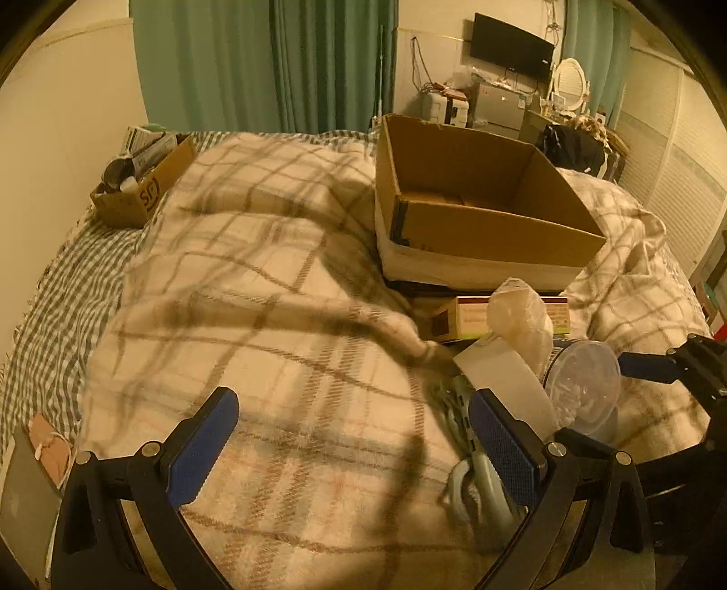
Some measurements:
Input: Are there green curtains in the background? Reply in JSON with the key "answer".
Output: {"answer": "yes"}
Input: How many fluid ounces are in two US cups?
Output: 16 fluid ounces
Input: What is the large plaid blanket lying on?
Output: The bed
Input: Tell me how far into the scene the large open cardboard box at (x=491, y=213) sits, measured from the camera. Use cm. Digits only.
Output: 17.0
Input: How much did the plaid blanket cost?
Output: I can't tell its price from the photo.
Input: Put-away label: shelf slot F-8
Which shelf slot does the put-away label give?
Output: The label gives shelf slot F-8.
